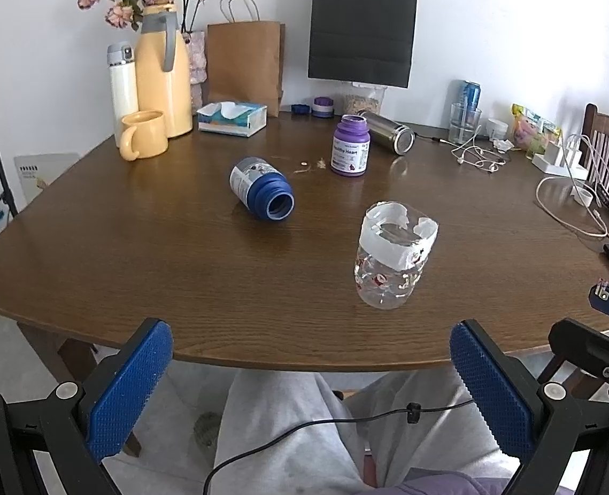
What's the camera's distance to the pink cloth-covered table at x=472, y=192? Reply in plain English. I don't see any pink cloth-covered table in this image.
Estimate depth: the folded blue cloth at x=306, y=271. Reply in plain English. I can't find the folded blue cloth in this picture.
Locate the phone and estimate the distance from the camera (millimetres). This image doesn't seem to have a phone in it.
Find a yellow mug and give the pixel. x=144, y=142
Tell me the distance from the viewpoint to the purple jar at x=350, y=147. Reply in plain English. The camera sees the purple jar at x=350, y=147 at a depth of 527mm.
Find which of the spot at pixel x=218, y=411 and the spot at pixel x=218, y=274 lies farther from the camera. Reply in plain English. Of the spot at pixel x=218, y=411 and the spot at pixel x=218, y=274, the camera is farther from the spot at pixel x=218, y=411.
Is the spot at pixel x=169, y=53 located more distant from the camera compared to the spot at pixel x=390, y=492? Yes
Give the pixel coordinates of a brown wooden table. x=152, y=270
